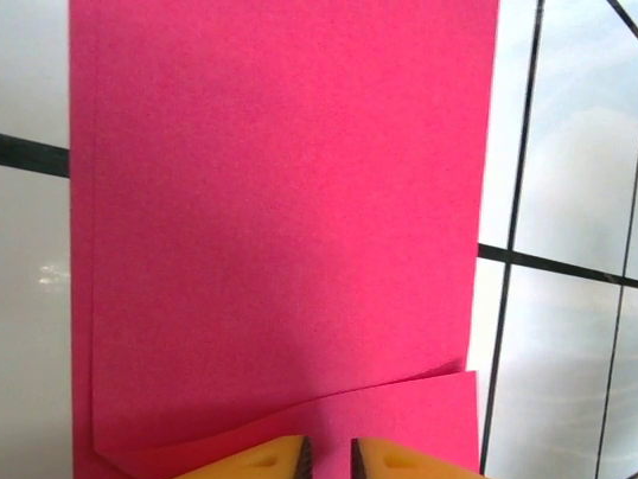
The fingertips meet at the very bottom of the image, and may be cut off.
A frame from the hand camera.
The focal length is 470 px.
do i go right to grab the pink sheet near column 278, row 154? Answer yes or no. no
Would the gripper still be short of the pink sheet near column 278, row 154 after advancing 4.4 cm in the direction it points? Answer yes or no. no
